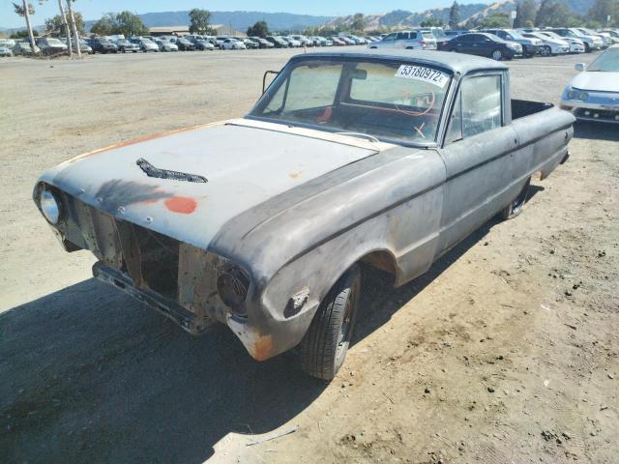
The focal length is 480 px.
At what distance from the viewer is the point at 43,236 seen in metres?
4.48

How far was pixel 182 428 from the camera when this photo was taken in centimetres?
242

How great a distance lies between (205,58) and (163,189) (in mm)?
30543

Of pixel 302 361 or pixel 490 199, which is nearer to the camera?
pixel 302 361

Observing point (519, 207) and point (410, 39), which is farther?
point (410, 39)

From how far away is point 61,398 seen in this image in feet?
8.49

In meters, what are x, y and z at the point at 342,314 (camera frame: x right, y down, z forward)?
(0.18, 0.44, 2.54)

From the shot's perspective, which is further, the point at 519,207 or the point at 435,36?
the point at 435,36

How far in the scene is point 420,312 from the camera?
346 centimetres

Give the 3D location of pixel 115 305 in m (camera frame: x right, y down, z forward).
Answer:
(-1.38, 0.53, 3.44)

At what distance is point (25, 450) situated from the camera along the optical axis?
2.28 metres

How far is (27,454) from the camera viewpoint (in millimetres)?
2256

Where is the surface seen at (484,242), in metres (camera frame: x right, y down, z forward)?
(1.67, 0.10, 4.61)

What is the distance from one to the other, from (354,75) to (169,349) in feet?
7.90

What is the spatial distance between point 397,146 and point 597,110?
711 cm

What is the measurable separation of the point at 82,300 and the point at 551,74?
18130 mm

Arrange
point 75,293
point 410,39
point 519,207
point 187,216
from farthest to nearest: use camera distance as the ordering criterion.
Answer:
point 410,39, point 519,207, point 75,293, point 187,216

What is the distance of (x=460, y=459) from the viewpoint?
228cm

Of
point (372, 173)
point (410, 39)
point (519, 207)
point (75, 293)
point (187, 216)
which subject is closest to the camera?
point (187, 216)

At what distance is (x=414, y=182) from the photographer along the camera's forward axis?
2832 millimetres

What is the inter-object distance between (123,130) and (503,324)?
7.65m

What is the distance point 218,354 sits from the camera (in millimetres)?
2982

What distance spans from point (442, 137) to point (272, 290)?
183cm
